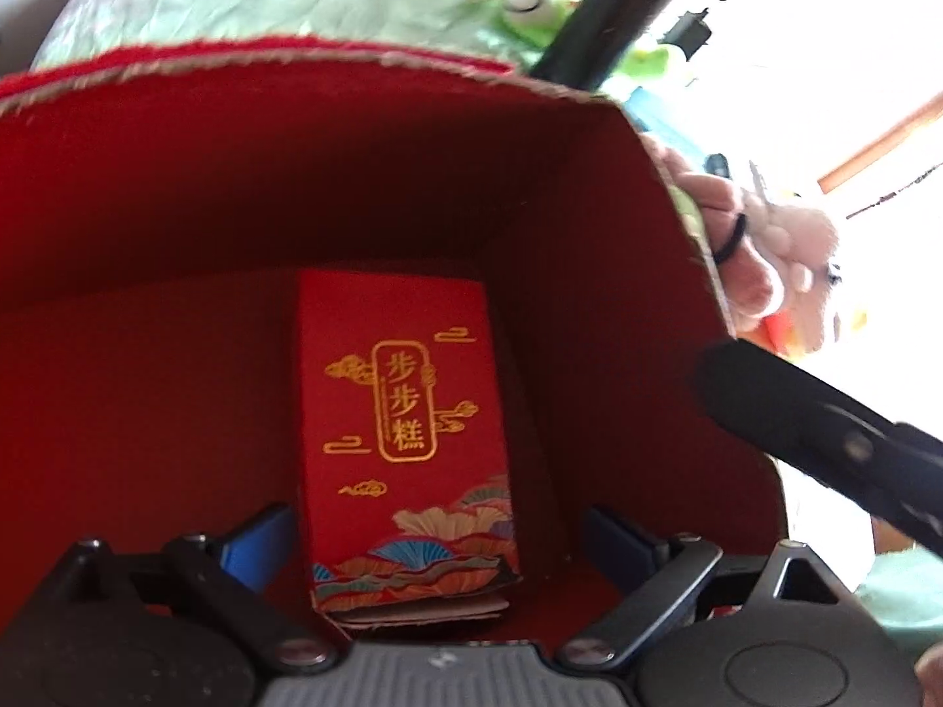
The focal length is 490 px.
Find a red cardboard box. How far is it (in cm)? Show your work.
Pixel: (408, 503)
Edges: (303, 452), (502, 434)
Size in pixels = √((502 - 303)² + (452 - 434)²) = 200 px
Physical size ≈ 7.9 cm
Distance from the camera = focal length · physical size / size in pixels = 490 · 7.9 / 200 = 19.4 cm
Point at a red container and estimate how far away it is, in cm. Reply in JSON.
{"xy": [117, 222], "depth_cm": 15.5}
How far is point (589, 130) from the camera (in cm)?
17.3
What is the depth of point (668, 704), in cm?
4.8
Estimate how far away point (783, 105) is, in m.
0.731
